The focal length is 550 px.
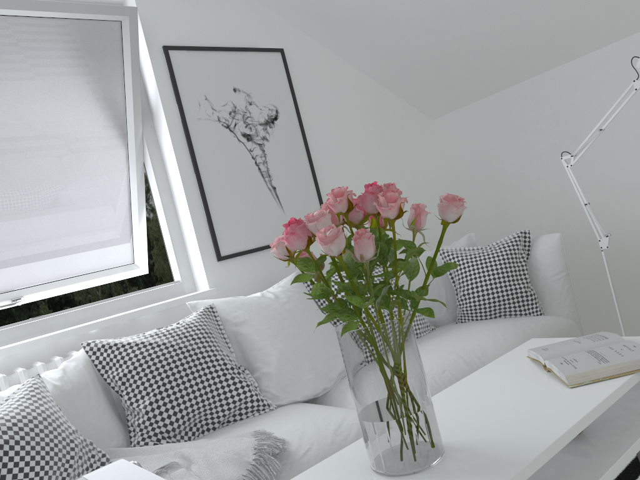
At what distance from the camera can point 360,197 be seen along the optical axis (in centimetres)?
114

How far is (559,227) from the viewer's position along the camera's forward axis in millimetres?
3287

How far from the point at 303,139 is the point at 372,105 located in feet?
2.11

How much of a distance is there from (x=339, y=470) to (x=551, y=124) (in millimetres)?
2644

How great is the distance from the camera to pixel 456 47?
10.2ft

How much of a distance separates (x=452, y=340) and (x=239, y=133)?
4.83 feet

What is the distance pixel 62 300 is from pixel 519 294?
5.35 metres

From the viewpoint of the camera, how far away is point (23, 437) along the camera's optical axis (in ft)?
4.70

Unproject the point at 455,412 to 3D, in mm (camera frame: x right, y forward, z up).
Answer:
(339, 1383, -430)

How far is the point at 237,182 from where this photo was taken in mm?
2802

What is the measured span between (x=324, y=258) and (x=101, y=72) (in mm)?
1848

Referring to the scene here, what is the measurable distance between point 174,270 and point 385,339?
1835 millimetres

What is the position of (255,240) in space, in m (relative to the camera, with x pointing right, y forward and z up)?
(-0.33, 2.81, 0.00)

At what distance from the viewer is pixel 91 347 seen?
1960 mm

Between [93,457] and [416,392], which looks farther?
[93,457]

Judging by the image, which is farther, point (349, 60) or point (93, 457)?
point (349, 60)

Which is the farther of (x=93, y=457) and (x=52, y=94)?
(x=52, y=94)

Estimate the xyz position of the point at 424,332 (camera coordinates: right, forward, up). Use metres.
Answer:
(0.49, 2.59, -0.43)

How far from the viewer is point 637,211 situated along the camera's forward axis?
116 inches

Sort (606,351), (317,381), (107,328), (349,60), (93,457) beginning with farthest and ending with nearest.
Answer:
1. (349,60)
2. (107,328)
3. (317,381)
4. (93,457)
5. (606,351)

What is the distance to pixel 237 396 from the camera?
198 cm

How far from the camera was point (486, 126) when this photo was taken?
11.6ft

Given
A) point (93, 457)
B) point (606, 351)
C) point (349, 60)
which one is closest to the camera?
point (606, 351)
